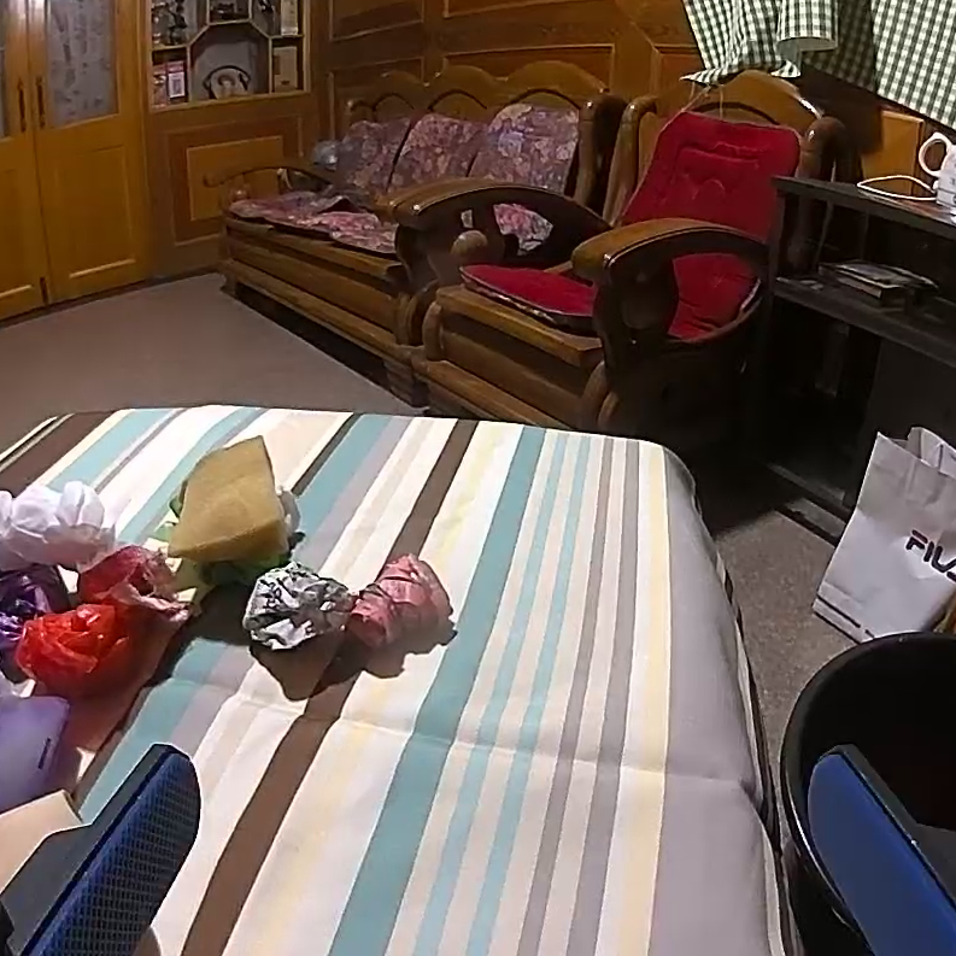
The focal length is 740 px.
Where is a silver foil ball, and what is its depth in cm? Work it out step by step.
Location: (292, 600)
Edges: (277, 650), (315, 571)
Apparent size = √((315 - 277)² + (650 - 571)²) = 88 px
Actual size ≈ 4.3 cm
Distance from the camera = focal length × actual size / apparent size = 740 × 4.3 / 88 = 36.2 cm
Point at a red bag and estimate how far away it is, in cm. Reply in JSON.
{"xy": [71, 641], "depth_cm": 30.4}
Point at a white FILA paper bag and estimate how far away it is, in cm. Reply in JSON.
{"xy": [911, 538], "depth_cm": 118.0}
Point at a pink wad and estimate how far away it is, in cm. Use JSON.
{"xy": [402, 596], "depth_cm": 36.7}
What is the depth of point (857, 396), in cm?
172.8
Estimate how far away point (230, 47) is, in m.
3.223
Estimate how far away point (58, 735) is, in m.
0.277
